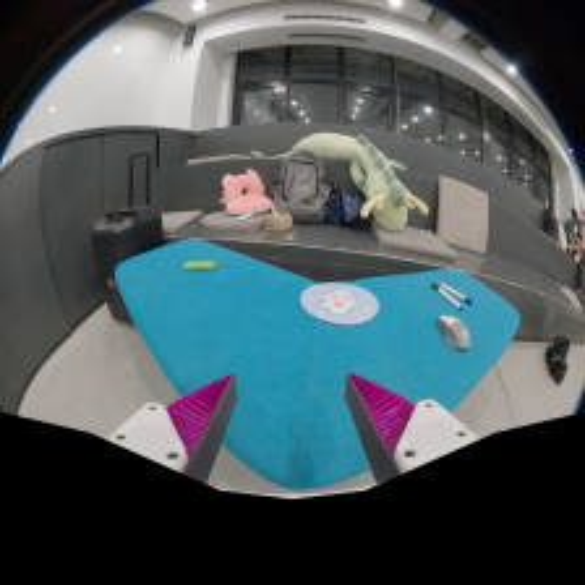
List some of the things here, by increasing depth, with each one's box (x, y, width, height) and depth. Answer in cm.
- computer mouse: [439, 316, 31, 34], 42.4 cm
- round mouse pad: [300, 282, 79, 44], 56.6 cm
- black suitcase: [94, 151, 71, 173], 72.9 cm
- green dragon plush toy: [251, 133, 177, 97], 104.0 cm
- gray cushion: [371, 222, 86, 39], 109.5 cm
- gray cushion: [436, 175, 52, 78], 115.0 cm
- gray cushion: [201, 212, 65, 20], 119.6 cm
- gray backpack: [272, 151, 60, 74], 124.0 cm
- dark blue bag: [324, 185, 44, 42], 124.8 cm
- gray cushion: [162, 209, 42, 26], 125.2 cm
- pink plush pillow: [219, 170, 53, 44], 139.0 cm

